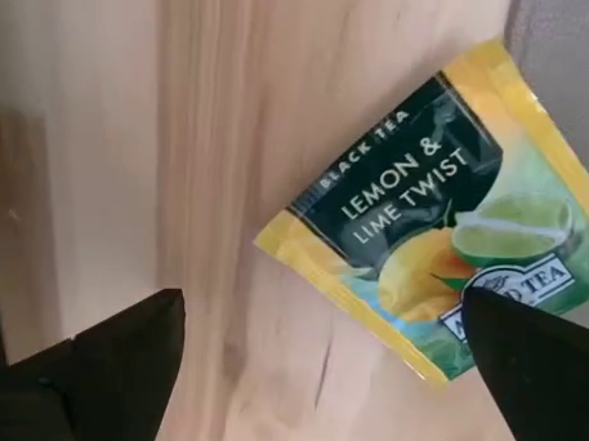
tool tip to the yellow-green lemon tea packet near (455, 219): 3.9 cm
